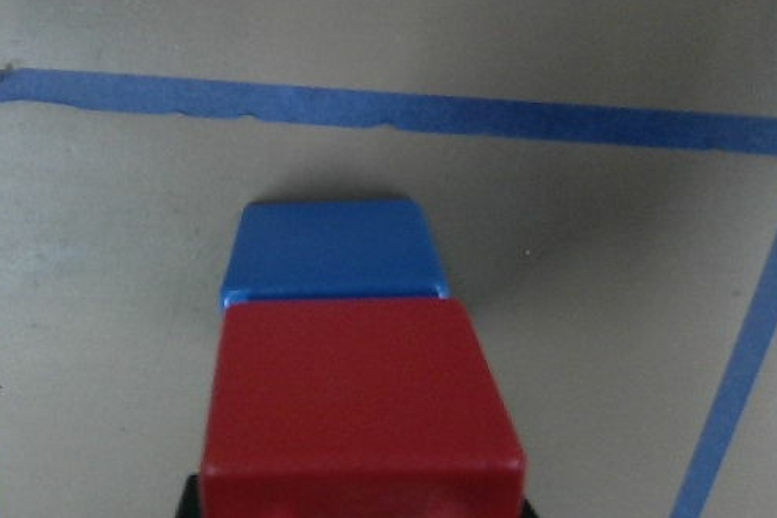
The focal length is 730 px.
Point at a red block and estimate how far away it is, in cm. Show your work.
Position in the image: (364, 463)
Opposite edges: (204, 461), (523, 461)
Size in pixels = 523 - 204 = 319 px
Physical size ≈ 4.8 cm
Distance from the camera = focal length · physical size / size in pixels = 730 · 4.8 / 319 = 11.0 cm
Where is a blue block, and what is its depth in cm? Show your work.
Position in the image: (297, 250)
Opposite edges: (230, 256), (434, 246)
Size in pixels = √((434 - 230)² + (256 - 246)²) = 204 px
Physical size ≈ 4.8 cm
Distance from the camera = focal length · physical size / size in pixels = 730 · 4.8 / 204 = 17.2 cm
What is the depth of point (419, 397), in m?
0.123
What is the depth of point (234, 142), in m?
0.196
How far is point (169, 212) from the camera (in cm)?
20.5
